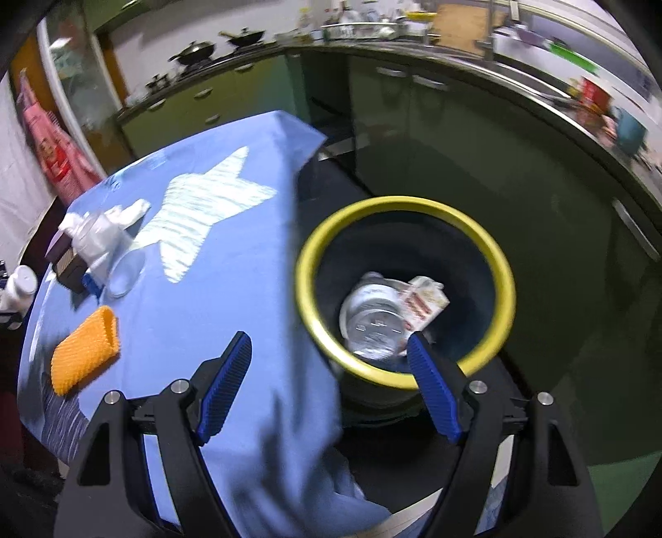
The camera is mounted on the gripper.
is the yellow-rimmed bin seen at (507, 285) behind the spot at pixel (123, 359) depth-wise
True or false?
True
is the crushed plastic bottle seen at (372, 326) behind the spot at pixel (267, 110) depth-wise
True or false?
False
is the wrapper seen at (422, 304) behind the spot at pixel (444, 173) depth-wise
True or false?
False
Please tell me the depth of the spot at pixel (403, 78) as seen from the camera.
Roughly 59.4 cm
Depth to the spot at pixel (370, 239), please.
Roughly 33.9 cm
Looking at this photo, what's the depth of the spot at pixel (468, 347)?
Roughly 23.1 cm
